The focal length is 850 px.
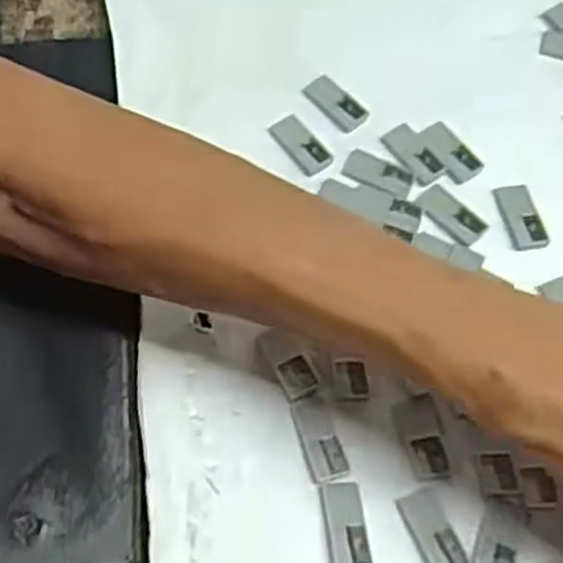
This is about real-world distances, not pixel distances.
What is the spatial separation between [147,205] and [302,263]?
4.8 cm

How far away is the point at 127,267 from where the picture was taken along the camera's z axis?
0.256 m

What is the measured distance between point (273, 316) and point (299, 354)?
0.066m

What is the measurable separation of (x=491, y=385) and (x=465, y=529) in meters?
0.083

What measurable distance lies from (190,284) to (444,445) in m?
0.119

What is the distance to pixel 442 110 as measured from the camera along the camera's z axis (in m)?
0.377

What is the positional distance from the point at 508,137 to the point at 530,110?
1.8 cm

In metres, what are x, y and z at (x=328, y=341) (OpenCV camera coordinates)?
(0.013, 0.017, 0.262)

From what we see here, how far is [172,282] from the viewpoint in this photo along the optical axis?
260 millimetres

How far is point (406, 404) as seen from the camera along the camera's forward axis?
0.326 meters

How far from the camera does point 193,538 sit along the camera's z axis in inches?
11.90

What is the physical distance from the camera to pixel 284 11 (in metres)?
0.393

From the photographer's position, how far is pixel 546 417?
254 mm

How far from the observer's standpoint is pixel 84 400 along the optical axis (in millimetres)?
302

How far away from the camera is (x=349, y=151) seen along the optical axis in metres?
0.365

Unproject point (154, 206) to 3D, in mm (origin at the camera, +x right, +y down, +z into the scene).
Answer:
(-38, -22, 247)

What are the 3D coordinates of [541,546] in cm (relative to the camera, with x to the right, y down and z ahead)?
(8.5, 8.7, 31.7)
